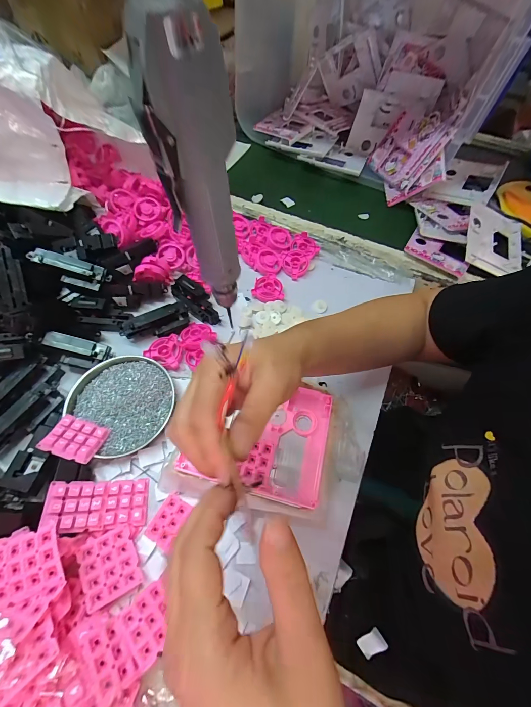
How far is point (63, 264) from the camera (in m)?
0.417
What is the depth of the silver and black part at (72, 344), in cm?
39.2
